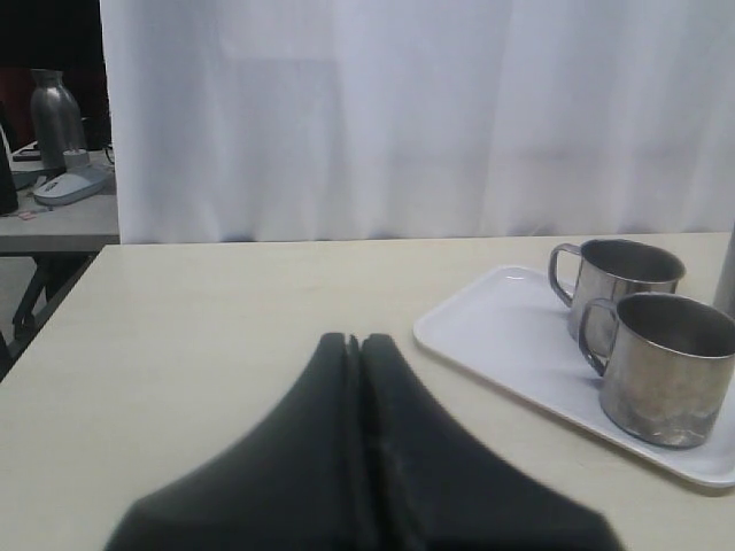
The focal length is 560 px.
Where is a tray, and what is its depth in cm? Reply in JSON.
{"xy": [501, 327], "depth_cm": 54.2}
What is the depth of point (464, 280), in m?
0.63
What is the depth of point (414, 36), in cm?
61.3
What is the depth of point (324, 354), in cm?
10.4
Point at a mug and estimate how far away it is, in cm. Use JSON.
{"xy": [667, 372], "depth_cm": 38.2}
